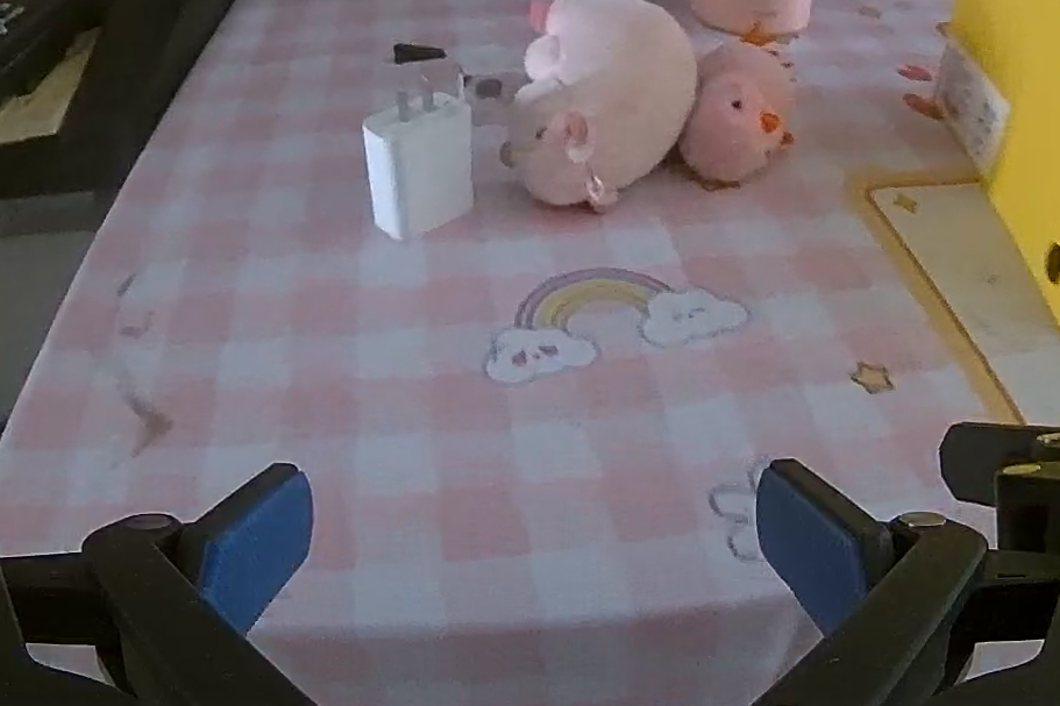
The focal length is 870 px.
If a flashlight at the white charger were aimed straight at the pink plush toy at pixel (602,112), which way across the photo would its beam point, right or left? right
With the camera turned upside down around its lens axis, which side of the pink plush toy would the white charger be on, right or left? right
